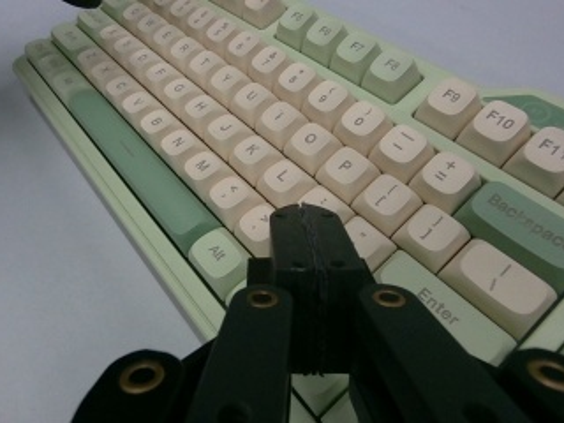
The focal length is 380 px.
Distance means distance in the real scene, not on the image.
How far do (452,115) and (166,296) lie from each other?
5.17 inches

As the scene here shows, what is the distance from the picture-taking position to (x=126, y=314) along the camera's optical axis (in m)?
0.156

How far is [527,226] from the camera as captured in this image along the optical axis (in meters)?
0.117

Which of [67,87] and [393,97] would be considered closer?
[393,97]

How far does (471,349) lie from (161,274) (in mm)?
103

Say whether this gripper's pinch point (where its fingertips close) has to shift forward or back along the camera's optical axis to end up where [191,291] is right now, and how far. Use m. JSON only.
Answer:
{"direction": "forward", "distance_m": 0.020}

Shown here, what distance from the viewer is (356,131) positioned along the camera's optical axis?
14.7cm

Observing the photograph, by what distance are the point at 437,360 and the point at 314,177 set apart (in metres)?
0.104

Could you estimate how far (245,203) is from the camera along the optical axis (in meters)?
0.142

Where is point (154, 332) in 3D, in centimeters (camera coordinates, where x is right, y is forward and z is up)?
(-5.1, 15.0, -4.8)

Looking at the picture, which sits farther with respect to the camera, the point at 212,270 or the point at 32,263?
the point at 32,263

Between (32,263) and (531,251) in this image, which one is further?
(32,263)

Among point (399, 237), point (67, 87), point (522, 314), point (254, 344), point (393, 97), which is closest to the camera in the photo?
point (254, 344)

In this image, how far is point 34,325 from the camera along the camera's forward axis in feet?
0.522

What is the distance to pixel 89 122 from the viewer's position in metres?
0.183

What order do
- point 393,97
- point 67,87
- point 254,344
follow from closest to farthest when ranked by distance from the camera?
point 254,344 < point 393,97 < point 67,87

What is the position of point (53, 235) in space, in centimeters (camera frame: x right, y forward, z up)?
(-11.2, 18.3, -1.2)

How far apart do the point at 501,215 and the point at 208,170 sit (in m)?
0.103

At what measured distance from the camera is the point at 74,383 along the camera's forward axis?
0.144 metres

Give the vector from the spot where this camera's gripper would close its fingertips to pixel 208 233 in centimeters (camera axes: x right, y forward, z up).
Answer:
(-3.1, 2.6, -0.2)

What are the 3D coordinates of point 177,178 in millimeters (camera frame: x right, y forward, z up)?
(-44, 158, 14)

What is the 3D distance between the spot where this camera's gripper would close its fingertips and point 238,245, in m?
0.031

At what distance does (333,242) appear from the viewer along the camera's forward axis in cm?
7.8

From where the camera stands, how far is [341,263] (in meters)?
0.072

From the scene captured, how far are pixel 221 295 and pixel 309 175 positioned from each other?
57mm

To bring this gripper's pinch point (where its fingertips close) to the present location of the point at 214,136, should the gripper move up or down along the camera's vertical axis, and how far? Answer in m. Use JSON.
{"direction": "up", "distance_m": 0.038}

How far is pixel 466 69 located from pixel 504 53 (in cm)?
2.3
